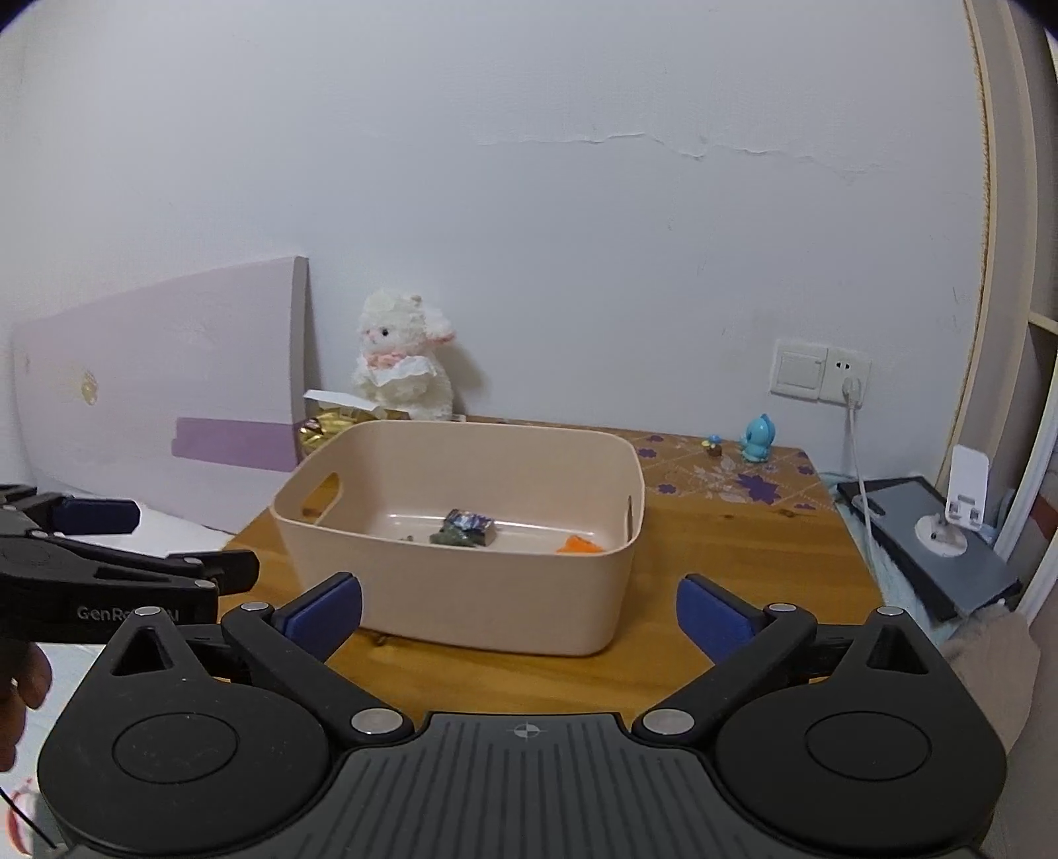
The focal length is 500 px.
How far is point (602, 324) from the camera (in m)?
0.724
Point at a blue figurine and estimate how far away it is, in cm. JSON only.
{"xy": [756, 440], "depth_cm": 67.3}
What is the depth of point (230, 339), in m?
0.776
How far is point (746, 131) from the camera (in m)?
0.542
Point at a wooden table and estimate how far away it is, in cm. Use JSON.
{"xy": [741, 562], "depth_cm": 48.1}
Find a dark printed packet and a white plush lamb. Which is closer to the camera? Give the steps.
Dark printed packet: pixel (471, 522), depth ≈ 50.4 cm
White plush lamb: pixel (404, 364), depth ≈ 68.5 cm
Comparison: 50.4 < 68.5
Closer to the camera: dark printed packet
